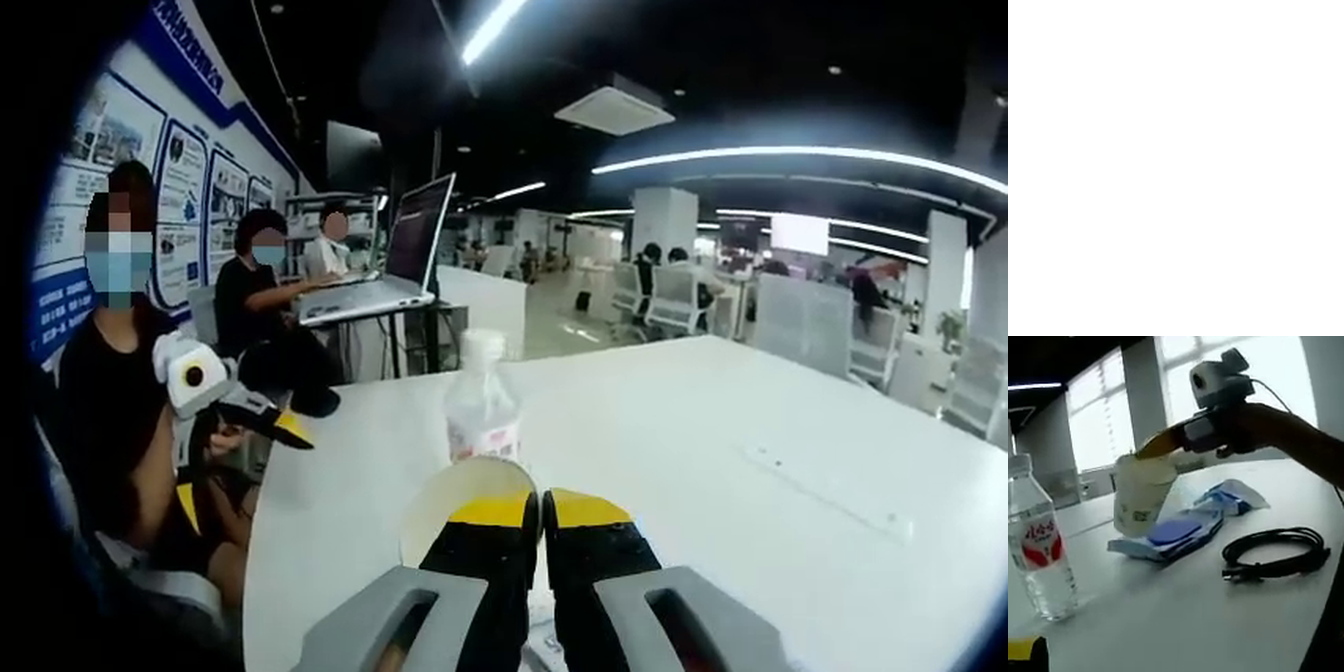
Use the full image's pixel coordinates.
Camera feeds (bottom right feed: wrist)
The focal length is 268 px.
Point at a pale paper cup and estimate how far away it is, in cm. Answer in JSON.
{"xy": [1139, 494], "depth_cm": 28.7}
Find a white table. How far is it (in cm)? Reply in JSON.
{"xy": [1167, 663], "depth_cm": 17.8}
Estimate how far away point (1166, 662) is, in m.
0.18
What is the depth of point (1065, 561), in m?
0.26
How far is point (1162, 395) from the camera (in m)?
3.07
